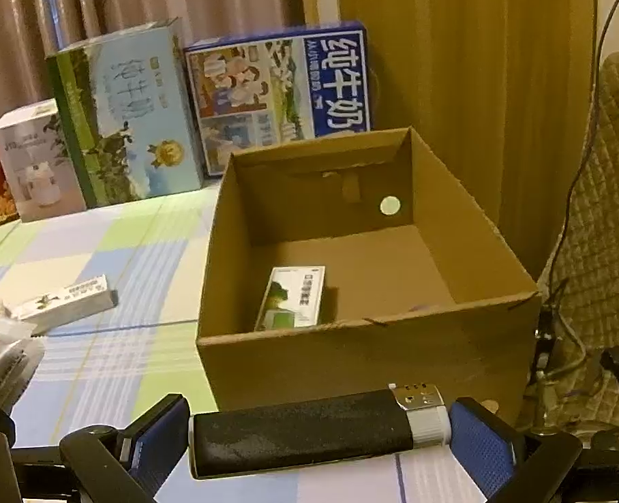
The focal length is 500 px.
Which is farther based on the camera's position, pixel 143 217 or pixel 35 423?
pixel 143 217

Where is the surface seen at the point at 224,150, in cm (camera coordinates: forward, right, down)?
(81.8, -13.8, -16.5)

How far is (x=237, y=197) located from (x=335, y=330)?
31.7 centimetres

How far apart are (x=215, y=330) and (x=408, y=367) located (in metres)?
0.135

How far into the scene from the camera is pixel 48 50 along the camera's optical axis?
4.774ft

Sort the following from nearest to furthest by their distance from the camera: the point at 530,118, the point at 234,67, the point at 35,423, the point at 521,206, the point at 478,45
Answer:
1. the point at 35,423
2. the point at 234,67
3. the point at 478,45
4. the point at 530,118
5. the point at 521,206

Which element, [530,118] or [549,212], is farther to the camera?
[549,212]

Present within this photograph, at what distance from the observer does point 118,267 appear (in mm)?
643

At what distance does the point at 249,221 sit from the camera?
615 mm

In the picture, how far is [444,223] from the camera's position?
49.6 cm

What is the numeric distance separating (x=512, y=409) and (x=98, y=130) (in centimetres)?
69.5

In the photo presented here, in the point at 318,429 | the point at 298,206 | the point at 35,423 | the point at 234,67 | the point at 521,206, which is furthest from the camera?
the point at 521,206

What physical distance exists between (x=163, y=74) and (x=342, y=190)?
1.105 feet

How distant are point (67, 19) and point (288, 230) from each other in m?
1.315

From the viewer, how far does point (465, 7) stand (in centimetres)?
79.6

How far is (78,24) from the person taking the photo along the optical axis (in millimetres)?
1438

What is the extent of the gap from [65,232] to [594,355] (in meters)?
0.932

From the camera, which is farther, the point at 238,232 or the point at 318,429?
the point at 238,232

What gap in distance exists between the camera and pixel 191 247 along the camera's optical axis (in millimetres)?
663

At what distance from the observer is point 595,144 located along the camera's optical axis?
808 millimetres

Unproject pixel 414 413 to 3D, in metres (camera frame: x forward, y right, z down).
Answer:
(0.136, 0.029, 0.045)

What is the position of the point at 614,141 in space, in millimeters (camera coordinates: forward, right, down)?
(754, 520, -197)

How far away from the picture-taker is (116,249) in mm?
682
